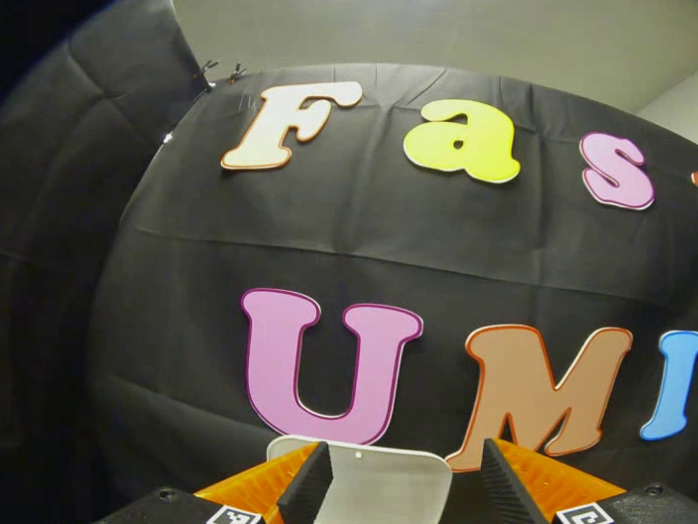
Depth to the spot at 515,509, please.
Approx. 6.4 cm.
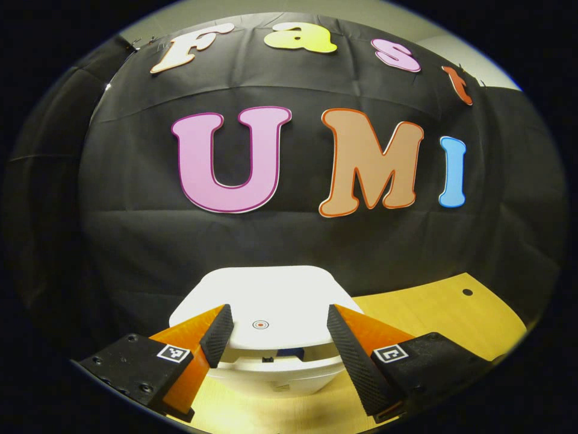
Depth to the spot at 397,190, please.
Approx. 46.8 cm.
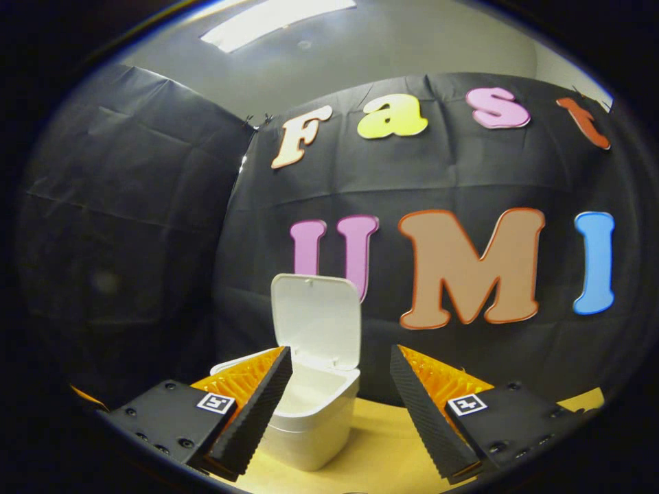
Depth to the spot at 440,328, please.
Approx. 45.3 cm.
